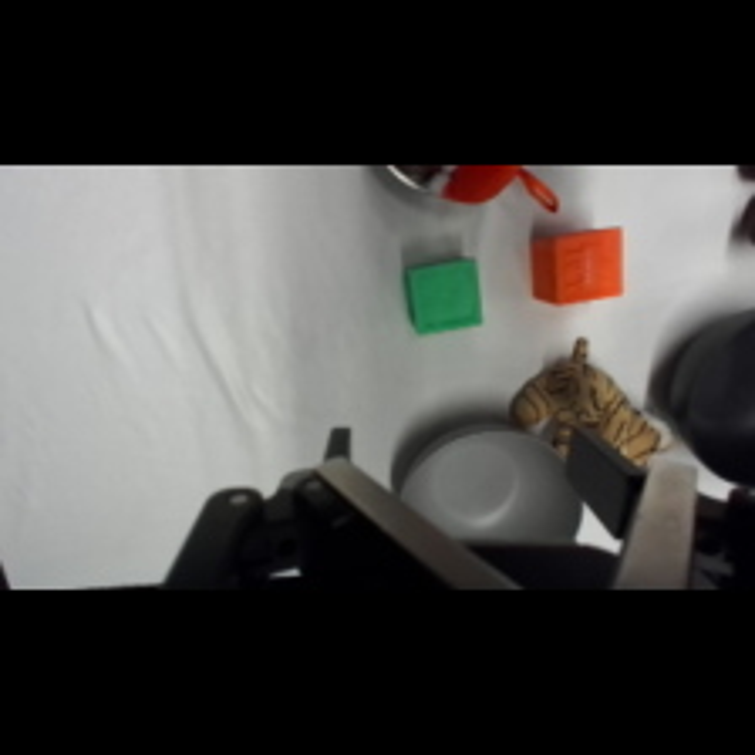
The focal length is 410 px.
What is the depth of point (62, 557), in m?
0.456
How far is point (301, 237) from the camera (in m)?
0.368
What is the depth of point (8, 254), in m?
0.366
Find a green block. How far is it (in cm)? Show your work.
Location: (446, 298)
Edge pixels: (409, 303), (479, 291)
Span in the image = sqrt((479 - 409)**2 + (303 - 291)**2) = 71 px
True span ~ 5.8 cm
Depth = focal length * true span / span in the image = 410 * 5.8 / 71 = 33.5 cm
